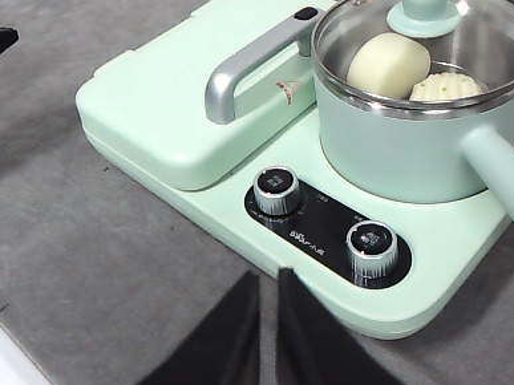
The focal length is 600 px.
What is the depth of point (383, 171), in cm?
41.5
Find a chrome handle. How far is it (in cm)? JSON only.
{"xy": [295, 28], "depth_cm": 48.4}
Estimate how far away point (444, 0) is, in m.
0.390
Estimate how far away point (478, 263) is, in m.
0.447
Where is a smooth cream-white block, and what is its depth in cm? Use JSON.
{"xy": [392, 61], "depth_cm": 44.3}
